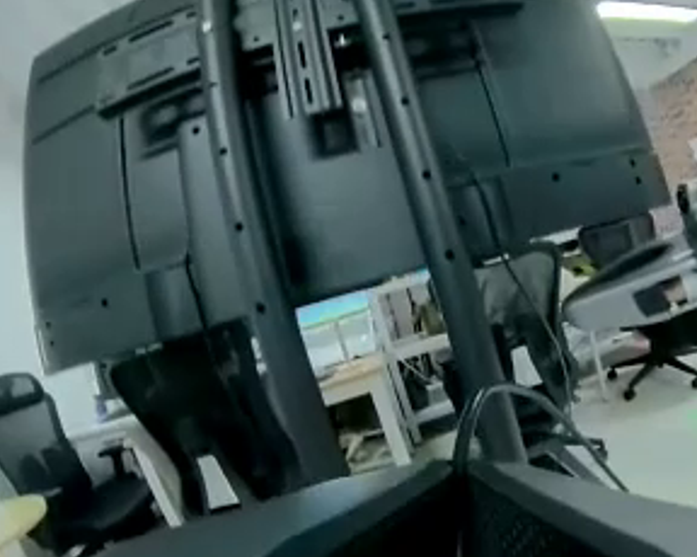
<question>Where along the depth axis is the point at (528, 27), counting from the camera? In cm, please.</question>
<answer>Approximately 50.3 cm.</answer>
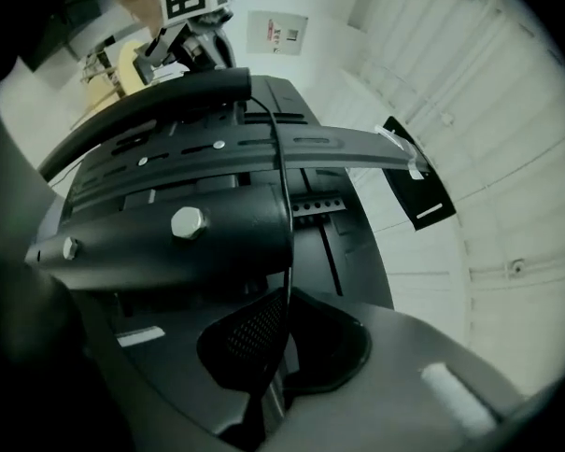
<question>Where along the depth axis is the point at (361, 238), counting from the camera? In cm, please.</question>
<answer>Approximately 23.0 cm.</answer>
